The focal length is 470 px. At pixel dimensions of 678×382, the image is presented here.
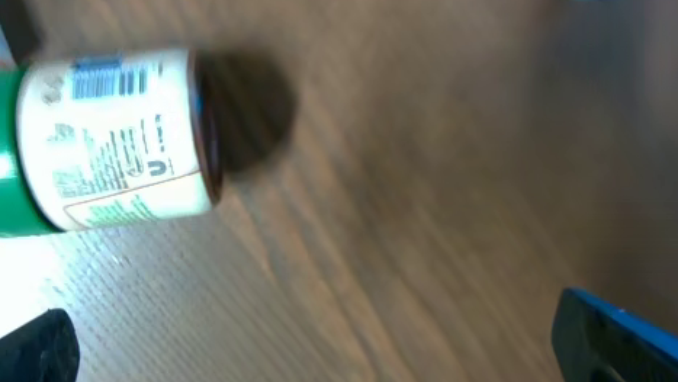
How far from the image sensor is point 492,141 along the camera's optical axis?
0.809 feet

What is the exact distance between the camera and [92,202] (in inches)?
6.12

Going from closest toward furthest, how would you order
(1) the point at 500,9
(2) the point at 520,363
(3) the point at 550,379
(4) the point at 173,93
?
(3) the point at 550,379
(4) the point at 173,93
(1) the point at 500,9
(2) the point at 520,363

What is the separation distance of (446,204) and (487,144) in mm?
37

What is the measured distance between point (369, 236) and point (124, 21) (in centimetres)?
15.7

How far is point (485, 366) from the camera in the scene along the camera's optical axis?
261 mm

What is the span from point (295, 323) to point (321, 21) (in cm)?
15.0

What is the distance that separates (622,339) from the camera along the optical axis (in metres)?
0.076

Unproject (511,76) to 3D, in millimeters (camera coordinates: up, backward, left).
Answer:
(59, -244, -88)

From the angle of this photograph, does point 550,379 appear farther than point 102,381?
No

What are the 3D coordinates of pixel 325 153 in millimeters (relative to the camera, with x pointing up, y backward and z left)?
(19, -232, 7)

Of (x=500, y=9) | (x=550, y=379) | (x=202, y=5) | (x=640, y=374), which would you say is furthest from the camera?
(x=500, y=9)

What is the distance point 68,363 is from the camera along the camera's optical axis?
9.2 centimetres

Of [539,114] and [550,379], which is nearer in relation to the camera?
[550,379]

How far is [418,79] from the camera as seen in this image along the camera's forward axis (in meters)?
0.236

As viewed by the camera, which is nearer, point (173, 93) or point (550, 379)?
point (550, 379)

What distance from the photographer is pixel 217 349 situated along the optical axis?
234 millimetres

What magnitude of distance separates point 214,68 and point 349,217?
98 millimetres

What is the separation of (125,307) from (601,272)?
249mm

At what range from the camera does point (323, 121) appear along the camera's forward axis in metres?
0.230

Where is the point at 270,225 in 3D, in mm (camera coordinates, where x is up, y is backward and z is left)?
(-17, -232, 34)

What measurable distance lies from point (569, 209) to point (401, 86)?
4.43 inches

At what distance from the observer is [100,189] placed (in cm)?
15.4
